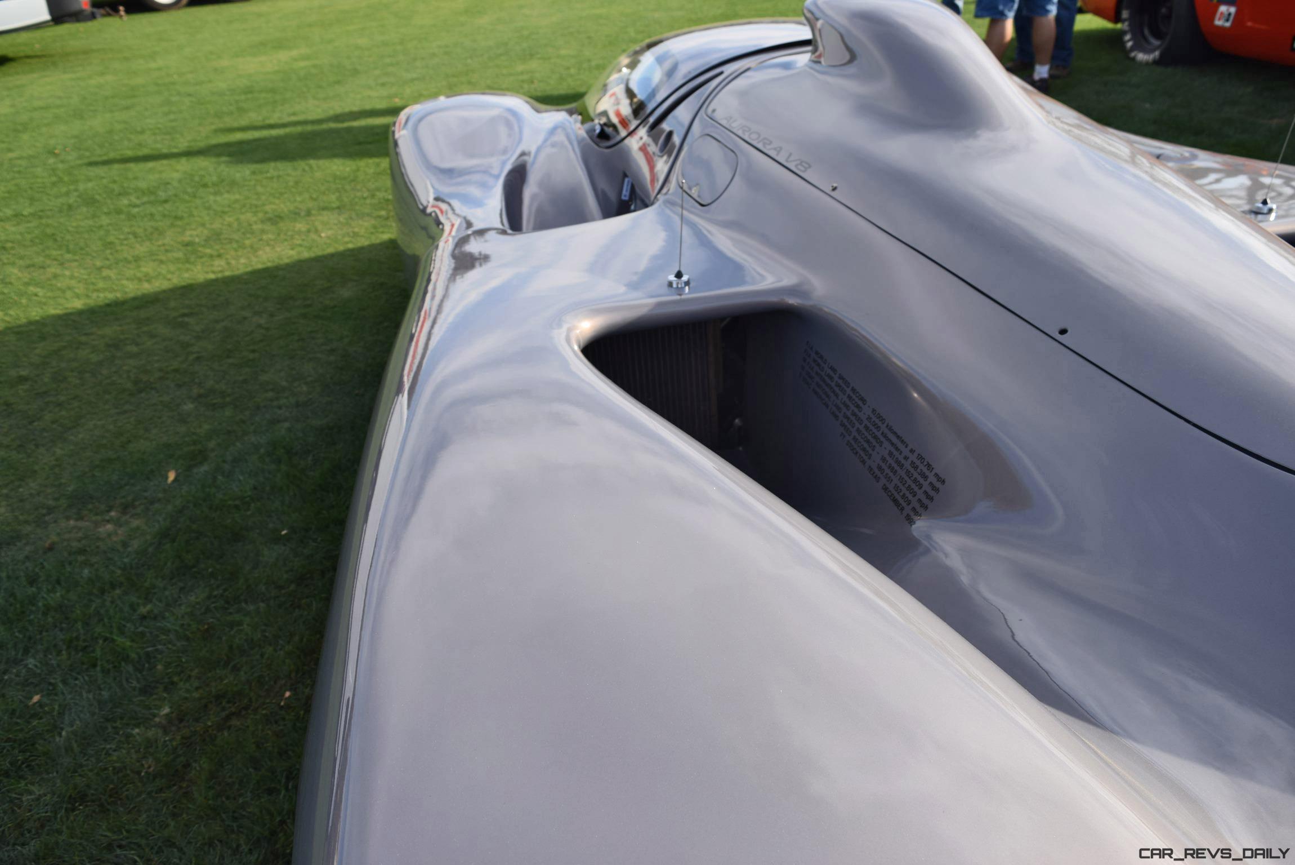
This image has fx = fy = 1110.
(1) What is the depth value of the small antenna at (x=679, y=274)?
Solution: around 5.7 ft
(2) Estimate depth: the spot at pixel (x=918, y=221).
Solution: around 5.4 ft
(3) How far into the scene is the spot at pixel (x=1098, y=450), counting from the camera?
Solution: around 4.4 ft
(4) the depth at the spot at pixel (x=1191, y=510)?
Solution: around 4.2 ft
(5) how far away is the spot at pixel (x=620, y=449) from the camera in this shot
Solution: around 4.4 ft
